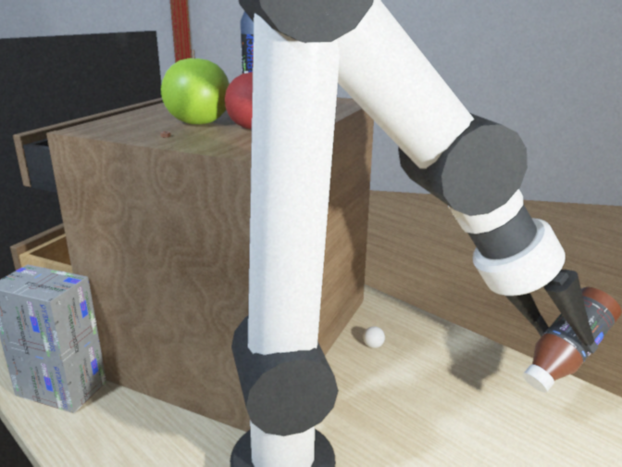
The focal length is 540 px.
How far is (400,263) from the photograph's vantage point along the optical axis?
2.549 metres

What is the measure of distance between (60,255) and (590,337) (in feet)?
2.365

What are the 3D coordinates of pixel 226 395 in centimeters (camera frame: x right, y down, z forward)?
(-10.2, 19.4, 65.1)

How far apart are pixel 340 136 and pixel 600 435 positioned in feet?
1.590

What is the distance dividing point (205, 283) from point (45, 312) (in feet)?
0.653

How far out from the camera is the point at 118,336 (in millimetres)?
696

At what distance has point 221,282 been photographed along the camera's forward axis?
58.7cm

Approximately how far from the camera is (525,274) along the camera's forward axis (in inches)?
21.62

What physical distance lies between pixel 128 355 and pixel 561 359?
52.3 cm

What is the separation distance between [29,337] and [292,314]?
0.377 m

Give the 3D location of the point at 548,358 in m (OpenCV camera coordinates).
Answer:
(0.263, 0.138, 0.611)

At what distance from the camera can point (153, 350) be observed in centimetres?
67.7

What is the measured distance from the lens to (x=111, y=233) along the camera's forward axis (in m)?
0.630

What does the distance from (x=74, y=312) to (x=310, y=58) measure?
452 millimetres

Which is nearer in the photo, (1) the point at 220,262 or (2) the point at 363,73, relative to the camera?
(2) the point at 363,73

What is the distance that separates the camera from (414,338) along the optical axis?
0.849m

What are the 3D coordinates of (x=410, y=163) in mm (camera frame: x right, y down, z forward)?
(100, -70, 550)

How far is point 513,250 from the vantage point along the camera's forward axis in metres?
0.550

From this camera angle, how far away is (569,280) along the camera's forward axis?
1.814 feet
